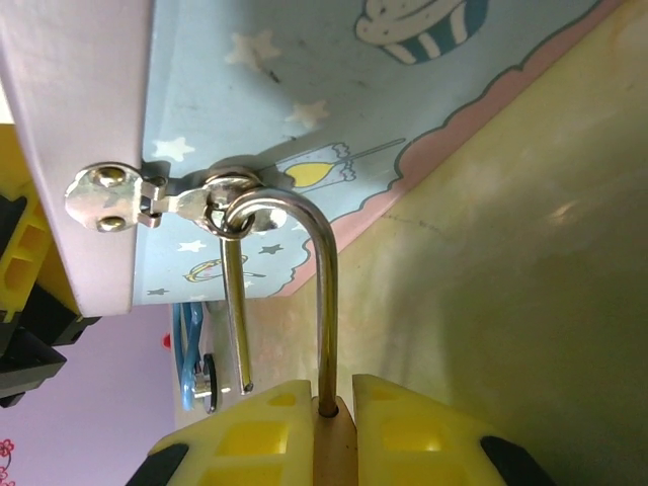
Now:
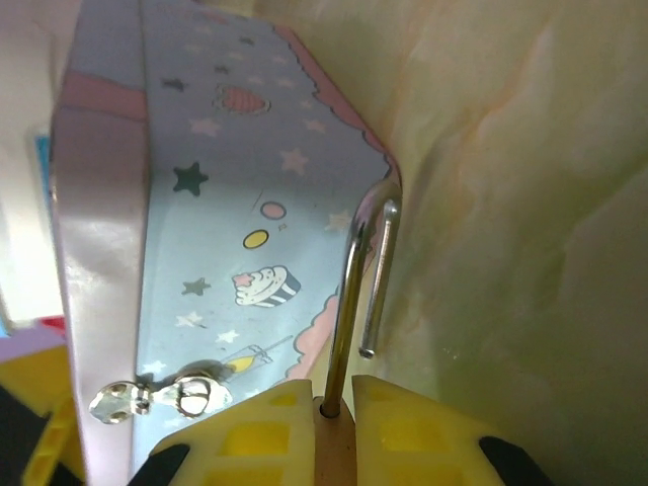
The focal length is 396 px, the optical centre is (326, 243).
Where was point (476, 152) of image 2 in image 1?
out of view
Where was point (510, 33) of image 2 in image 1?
out of view
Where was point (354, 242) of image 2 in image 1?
moved
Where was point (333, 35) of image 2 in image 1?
out of view
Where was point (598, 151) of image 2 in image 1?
out of view
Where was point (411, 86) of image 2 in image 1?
out of view
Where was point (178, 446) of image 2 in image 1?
on the gripper
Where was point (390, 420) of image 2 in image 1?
on the gripper
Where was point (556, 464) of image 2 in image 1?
on the gripper
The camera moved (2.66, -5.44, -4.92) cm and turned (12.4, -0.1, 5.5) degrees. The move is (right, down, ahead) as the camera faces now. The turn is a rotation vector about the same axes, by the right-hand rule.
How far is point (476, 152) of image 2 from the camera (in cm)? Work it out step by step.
In image 1: out of view, so can't triangulate
Depth by eye ≈ 7.8 cm
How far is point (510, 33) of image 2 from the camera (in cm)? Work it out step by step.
In image 1: out of view, so can't triangulate
Depth by eye ≈ 7.1 cm
